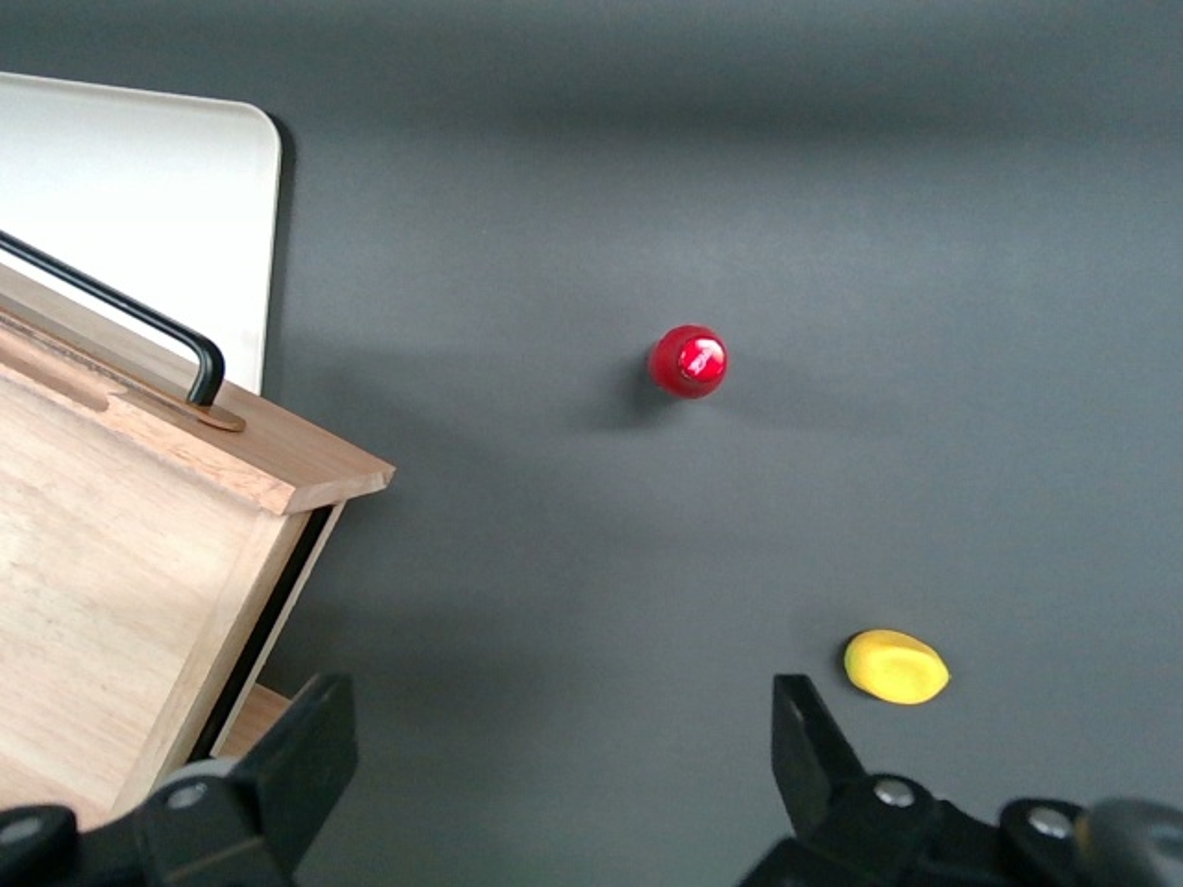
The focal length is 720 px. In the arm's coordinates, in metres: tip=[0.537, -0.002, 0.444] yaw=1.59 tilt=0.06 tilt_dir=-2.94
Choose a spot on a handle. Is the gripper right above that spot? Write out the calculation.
Handle: pixel (211, 364)
Where the gripper would land: (598, 469)
Offset right in the image ≈ -0.184 m
Offset up in the image ≈ 0.083 m
Image right, in the arm's axes = (cos(yaw), sin(yaw)) = (cos(1.59), sin(1.59)) = (-0.019, 1.000)
Image up, in the arm's axes = (-sin(yaw), cos(yaw)) = (-1.000, -0.019)
Move = offset right × image right + offset up × image up = -0.184 × (-0.019, 1.000) + 0.083 × (-1.000, -0.019) = (-0.080, -0.186) m
Target = tip + move = (0.537, -0.002) + (-0.080, -0.186) = (0.457, -0.188) m
Length of the move = √((-0.080)² + (-0.186)²) = 0.202 m
Lined up (within 0.02 m)? 0.202 ≥ 0.02, so no
